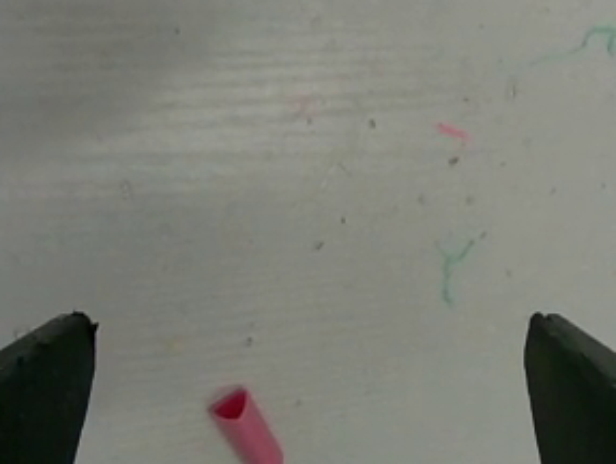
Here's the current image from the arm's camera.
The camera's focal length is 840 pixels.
How far off is the spot at pixel 65,353 from whoever took this picture?
Options: 604 mm | 135 mm | 286 mm
Answer: 135 mm
How far off is the spot at pixel 101,235 from whoever took this picture?
Options: 227 mm | 120 mm
Answer: 227 mm
How far off is the spot at pixel 494,293 from whoever took this picture?
Options: 292 mm | 611 mm
Answer: 292 mm
How far off is the spot at pixel 496,3 from whoever took this picture?
Options: 390 mm | 155 mm | 617 mm | 246 mm
Answer: 246 mm
How far off is the spot at pixel 526,16 from whoever took this picture?
Options: 251 mm | 362 mm
Answer: 251 mm
